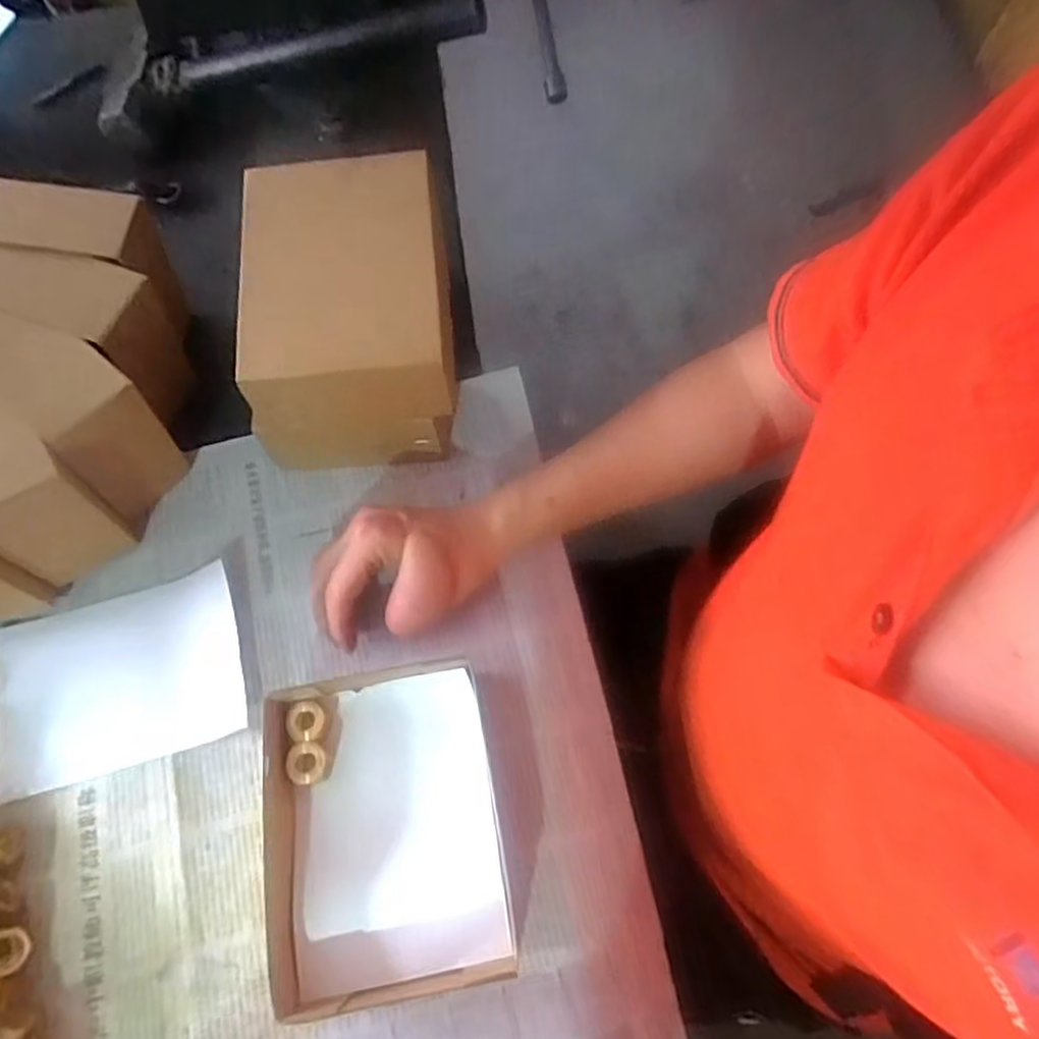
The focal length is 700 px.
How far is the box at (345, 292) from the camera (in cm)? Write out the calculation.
Endpoints: (347, 157), (345, 466)
True size ≈ 20.5 cm
Size in the image = √((347 - 345)² + (466 - 157)²) = 309 px
Depth = focal length × true size / size in the image = 700 × 20.5 / 309 = 46.4 cm
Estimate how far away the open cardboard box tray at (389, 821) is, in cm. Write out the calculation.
Endpoints: (384, 672), (384, 1004)
True size ≈ 18.2 cm
Size in the image = 1004 - 672 = 332 px
Depth = focal length × true size / size in the image = 700 × 18.2 / 332 = 38.4 cm
